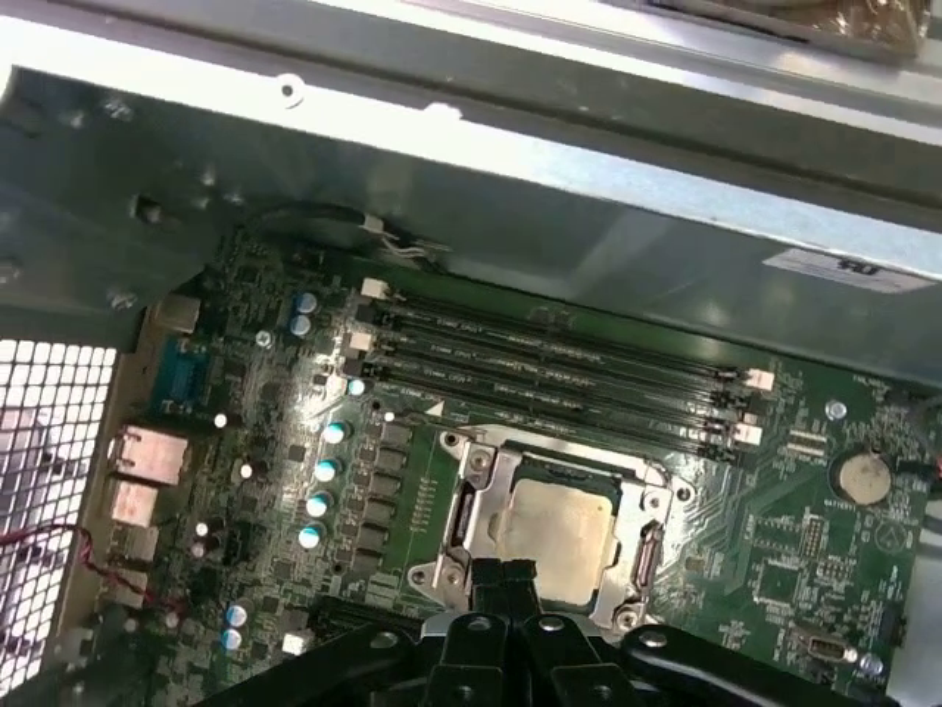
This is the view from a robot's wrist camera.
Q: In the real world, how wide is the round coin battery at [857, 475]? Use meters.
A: 0.022 meters.
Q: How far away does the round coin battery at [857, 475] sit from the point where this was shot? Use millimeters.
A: 224 millimeters.
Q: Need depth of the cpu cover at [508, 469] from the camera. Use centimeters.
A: 22.3 centimeters.
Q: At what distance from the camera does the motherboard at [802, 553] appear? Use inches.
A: 9.0 inches.
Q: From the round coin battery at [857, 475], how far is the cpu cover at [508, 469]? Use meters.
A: 0.135 meters.
